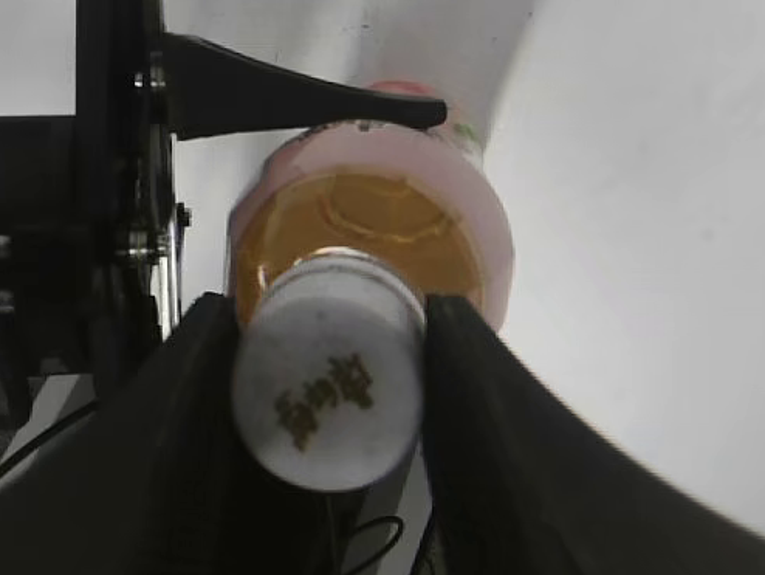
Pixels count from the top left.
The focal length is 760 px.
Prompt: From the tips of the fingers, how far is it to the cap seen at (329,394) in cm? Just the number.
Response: 1.3

